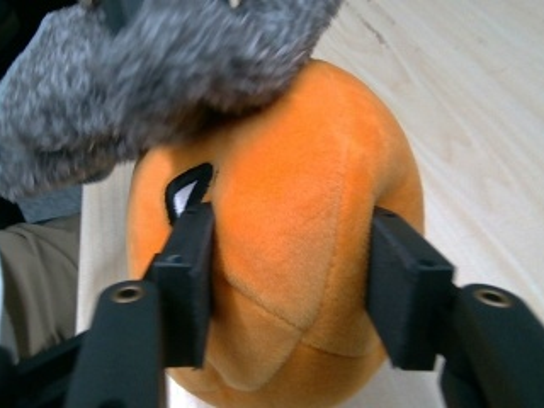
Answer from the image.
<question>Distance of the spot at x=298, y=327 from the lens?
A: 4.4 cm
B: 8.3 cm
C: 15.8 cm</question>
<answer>B: 8.3 cm</answer>
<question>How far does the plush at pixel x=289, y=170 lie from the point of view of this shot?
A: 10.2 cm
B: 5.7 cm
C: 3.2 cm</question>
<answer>A: 10.2 cm</answer>
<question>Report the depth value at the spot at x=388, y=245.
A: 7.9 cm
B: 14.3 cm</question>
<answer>A: 7.9 cm</answer>
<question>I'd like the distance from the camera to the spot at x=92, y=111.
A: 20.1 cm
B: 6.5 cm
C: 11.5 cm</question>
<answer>C: 11.5 cm</answer>
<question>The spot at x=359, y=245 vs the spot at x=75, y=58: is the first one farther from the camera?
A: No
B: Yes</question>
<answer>A: No</answer>
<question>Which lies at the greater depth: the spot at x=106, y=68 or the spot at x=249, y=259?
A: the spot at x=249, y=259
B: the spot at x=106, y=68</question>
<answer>B: the spot at x=106, y=68</answer>
